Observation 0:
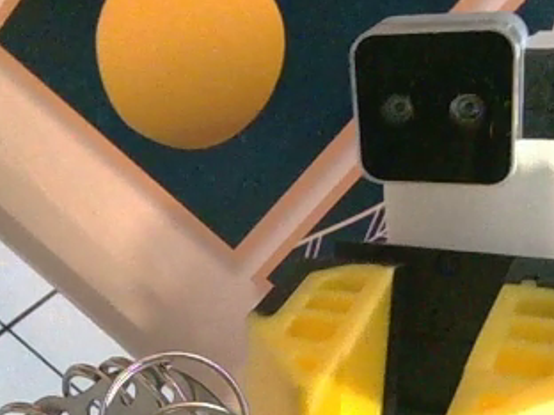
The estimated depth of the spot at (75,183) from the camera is 27.3 in.
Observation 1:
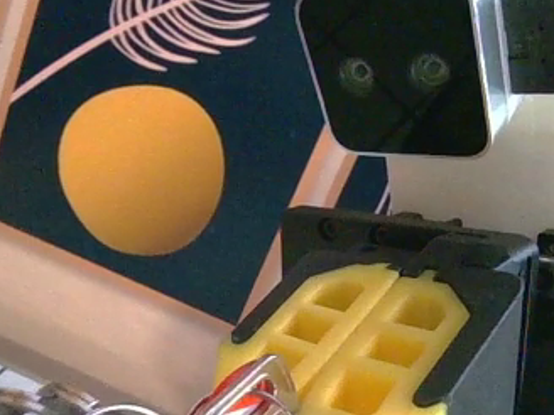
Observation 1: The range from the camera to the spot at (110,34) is 26.6 in.
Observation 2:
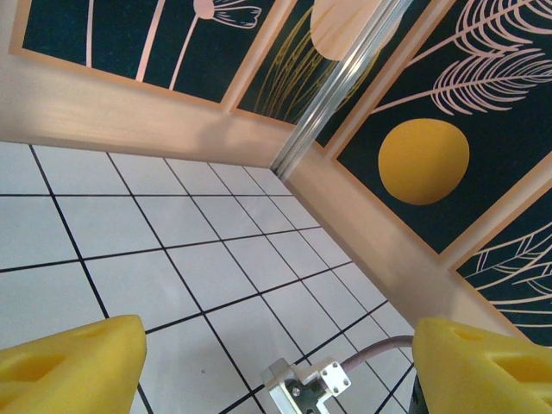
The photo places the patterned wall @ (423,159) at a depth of 27.3 in.
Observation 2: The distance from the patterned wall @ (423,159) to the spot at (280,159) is 13.4 in.
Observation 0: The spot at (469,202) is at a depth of 7.6 in.
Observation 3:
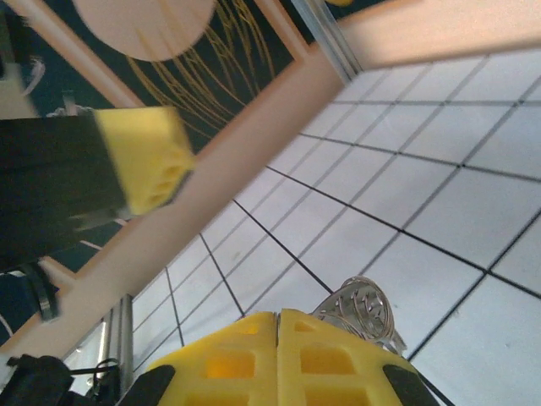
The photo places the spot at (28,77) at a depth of 22.7 in.
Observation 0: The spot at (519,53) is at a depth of 6.8 in.
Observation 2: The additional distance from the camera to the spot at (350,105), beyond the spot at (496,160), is 6.6 in.
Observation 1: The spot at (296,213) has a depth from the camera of 7.4 in.
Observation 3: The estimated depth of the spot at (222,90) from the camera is 27.7 in.
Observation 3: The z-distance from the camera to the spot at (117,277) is 28.3 in.
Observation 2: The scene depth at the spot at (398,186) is 28.6 in.
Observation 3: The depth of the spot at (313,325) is 3.2 in.
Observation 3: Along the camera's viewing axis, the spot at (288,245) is 18.7 in out.
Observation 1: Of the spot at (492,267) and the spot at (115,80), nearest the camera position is the spot at (492,267).
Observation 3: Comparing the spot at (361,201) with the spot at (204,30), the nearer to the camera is the spot at (361,201).
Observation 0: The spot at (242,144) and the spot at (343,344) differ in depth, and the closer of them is the spot at (343,344).
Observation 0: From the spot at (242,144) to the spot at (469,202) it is 19.1 in.
